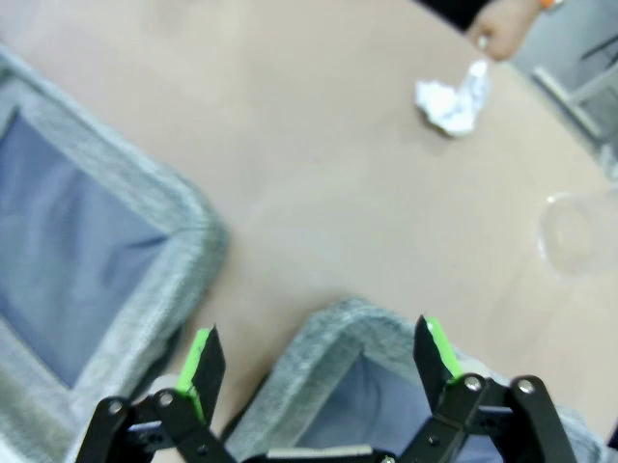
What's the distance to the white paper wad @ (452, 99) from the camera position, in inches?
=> It's roughly 10.2 in from the lens.
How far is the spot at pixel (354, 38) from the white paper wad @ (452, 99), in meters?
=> It's about 0.103 m.
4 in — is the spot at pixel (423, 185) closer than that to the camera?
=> no
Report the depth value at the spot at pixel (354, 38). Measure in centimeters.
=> 27.9 cm.
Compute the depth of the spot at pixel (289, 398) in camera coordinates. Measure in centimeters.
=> Its depth is about 17.3 cm.
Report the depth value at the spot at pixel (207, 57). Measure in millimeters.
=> 263 mm from the camera.
